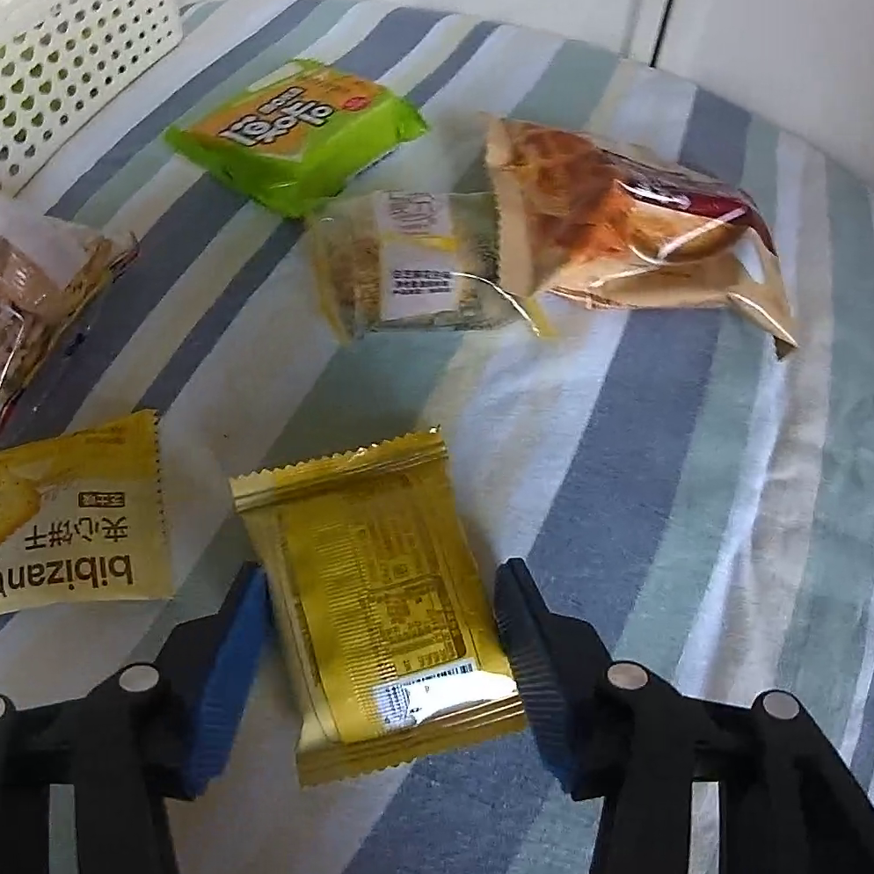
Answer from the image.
Question: Please identify which of the green packet at column 297, row 132 and the yellow bibizan packet at column 56, row 533 is nearest the camera.
Answer: yellow bibizan packet

Question: how wide would u say the gold packet at column 385, row 601 is
(Unit: centimetres) Number only.
Answer: 4.6

Question: Depth of the pastry bag from the viewer, in centimetres? Number only.
Answer: 12.9

Question: What's the depth to the gold packet at column 385, row 601, in centimetres? Number only.
Answer: 11.3

